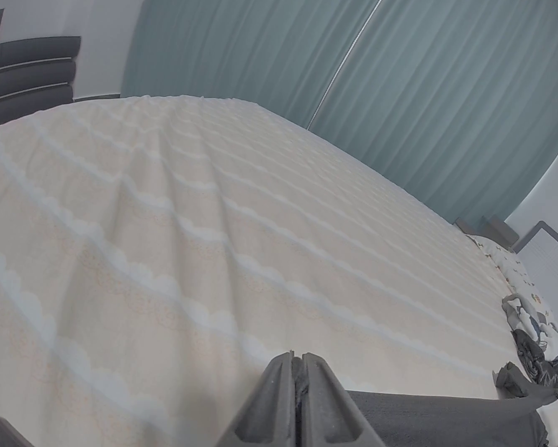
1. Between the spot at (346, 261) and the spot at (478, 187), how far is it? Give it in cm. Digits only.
166.1
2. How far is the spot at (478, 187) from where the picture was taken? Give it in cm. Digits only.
119.6
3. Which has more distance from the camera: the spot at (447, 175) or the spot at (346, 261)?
spot at (447, 175)
